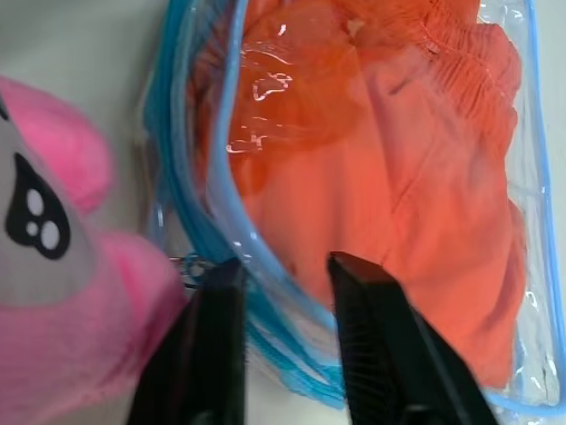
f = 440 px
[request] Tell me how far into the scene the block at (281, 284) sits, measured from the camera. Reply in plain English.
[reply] I can't tell, because I don't see any block.
[request] Is the gap between the camera and the spot at (159, 195) smaller than 30 cm? Yes or no?
[reply] yes
[request] Give the depth of the orange cloth at (410, 187) relative to the camera. Reply in plain English.
[reply] Approximately 14.1 cm.
[request] Tell me the distance between the camera and the spot at (375, 169). Reply in plain English.
[reply] The spot at (375, 169) sits about 13.1 cm away.
